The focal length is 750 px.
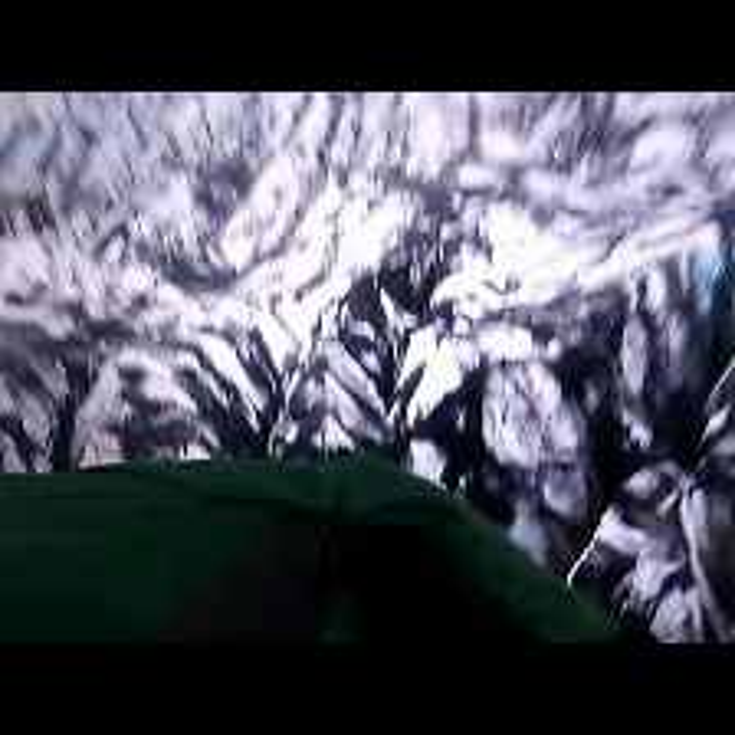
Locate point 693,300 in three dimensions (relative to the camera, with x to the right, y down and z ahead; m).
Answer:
(0.266, -0.077, 0.536)

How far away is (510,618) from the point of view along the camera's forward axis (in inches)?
4.14

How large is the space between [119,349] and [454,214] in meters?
0.290

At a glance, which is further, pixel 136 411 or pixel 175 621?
pixel 136 411

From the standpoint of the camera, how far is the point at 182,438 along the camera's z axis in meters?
0.601

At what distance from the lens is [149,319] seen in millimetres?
620

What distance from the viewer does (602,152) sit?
564 mm

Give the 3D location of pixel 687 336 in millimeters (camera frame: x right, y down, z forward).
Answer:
(261, -51, 535)

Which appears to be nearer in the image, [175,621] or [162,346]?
[175,621]

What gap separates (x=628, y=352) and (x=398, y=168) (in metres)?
0.225

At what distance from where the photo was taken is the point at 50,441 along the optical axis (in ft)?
2.040

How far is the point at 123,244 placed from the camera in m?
0.638

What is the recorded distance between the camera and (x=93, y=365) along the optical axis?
2.048 ft

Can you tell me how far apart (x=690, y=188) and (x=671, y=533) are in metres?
0.250

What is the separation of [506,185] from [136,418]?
1.125 ft

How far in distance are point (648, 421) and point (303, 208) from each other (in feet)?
1.012

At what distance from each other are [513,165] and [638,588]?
1.064 feet

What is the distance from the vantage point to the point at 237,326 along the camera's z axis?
60.0 cm

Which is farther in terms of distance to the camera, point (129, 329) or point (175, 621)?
point (129, 329)

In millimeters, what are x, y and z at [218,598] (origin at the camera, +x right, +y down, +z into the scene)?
(-15, 28, 109)

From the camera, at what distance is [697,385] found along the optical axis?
52.8 cm
